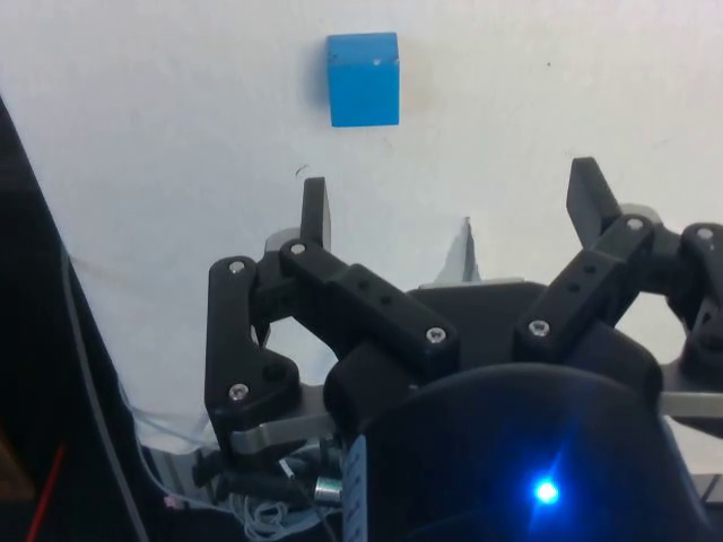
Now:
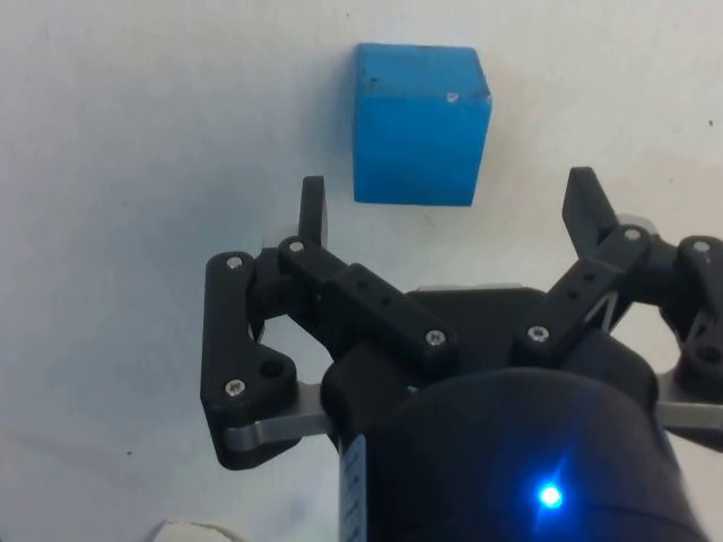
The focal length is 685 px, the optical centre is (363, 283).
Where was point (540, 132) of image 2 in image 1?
[445, 79]
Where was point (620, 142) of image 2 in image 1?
[496, 81]
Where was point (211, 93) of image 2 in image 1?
[248, 72]
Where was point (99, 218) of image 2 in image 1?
[187, 155]
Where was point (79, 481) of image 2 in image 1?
[181, 347]
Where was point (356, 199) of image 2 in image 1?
[333, 125]
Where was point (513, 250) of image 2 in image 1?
[444, 156]
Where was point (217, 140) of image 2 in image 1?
[253, 100]
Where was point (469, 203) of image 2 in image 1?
[397, 122]
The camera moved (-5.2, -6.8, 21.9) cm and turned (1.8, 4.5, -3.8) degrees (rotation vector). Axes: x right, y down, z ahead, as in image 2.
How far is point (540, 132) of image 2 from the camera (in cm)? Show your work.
Same point in image 1: (445, 79)
Lens distortion: small
With the camera's turn undone = (445, 79) rotated by (-1.8, -4.5, 3.8) degrees = (403, 108)
Disparity in x = 403 - 540 = -137 px
Pixels from centre = 403 - 363 = 40 px
Depth = (focal length * move right - pixels from centre * move ahead) / disparity = (685 * (-5.2) - 40 * 21.9) / (-137) = (-3562 - 876) / (-137) = -4438 / (-137) = 32.4 cm
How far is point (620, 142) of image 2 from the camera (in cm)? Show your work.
Same point in image 1: (496, 81)
Lens distortion: small
With the camera's turn undone = (496, 81) rotated by (-1.8, -4.5, 3.8) degrees = (452, 114)
Disparity in x = 452 - 620 = -168 px
Pixels from centre = 452 - 363 = 89 px
Depth = (focal length * move right - pixels from centre * move ahead) / disparity = (685 * (-5.2) - 89 * 21.9) / (-168) = (-3562 - 1949.1) / (-168) = -5511.1 / (-168) = 32.8 cm
